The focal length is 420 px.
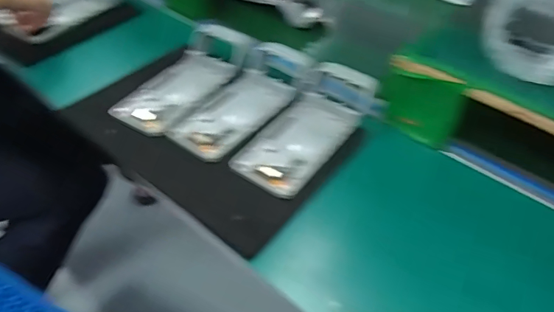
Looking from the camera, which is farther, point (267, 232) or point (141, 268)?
point (141, 268)

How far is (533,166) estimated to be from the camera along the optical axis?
2.486 ft

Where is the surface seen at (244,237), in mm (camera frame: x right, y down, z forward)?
(-33, 81, 425)

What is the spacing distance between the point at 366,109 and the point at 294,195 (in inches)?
6.86

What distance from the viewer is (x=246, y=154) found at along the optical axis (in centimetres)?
51.7

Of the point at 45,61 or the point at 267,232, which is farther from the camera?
the point at 45,61

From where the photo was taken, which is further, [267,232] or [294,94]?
[294,94]

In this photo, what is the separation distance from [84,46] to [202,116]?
1.151 feet

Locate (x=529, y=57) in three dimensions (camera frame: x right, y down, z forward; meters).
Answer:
(0.283, -0.110, 0.483)

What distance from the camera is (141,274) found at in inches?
50.78

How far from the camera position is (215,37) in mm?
656

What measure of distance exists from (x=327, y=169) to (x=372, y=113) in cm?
11.9

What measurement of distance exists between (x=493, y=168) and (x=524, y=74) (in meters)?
0.151

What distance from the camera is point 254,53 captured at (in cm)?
62.1

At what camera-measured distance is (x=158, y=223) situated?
1297 millimetres

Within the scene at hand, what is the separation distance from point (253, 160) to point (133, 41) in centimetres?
44.4

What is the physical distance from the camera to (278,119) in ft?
1.841

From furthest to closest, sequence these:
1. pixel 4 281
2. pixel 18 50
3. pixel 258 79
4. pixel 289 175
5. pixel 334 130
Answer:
pixel 4 281
pixel 18 50
pixel 258 79
pixel 334 130
pixel 289 175

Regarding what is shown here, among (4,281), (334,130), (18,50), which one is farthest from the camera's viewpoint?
(4,281)

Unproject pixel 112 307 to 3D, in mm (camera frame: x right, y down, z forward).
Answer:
(-438, 403, 1114)

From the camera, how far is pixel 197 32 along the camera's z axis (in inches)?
26.01

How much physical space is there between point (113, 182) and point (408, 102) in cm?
86.1

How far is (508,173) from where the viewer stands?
588mm
